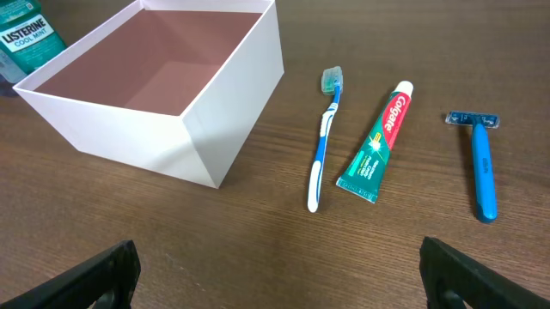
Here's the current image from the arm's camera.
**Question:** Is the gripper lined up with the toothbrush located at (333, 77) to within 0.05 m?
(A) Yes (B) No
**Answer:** (B) No

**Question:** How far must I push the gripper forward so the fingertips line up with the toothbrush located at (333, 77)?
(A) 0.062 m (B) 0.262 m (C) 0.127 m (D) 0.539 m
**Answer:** (B) 0.262 m

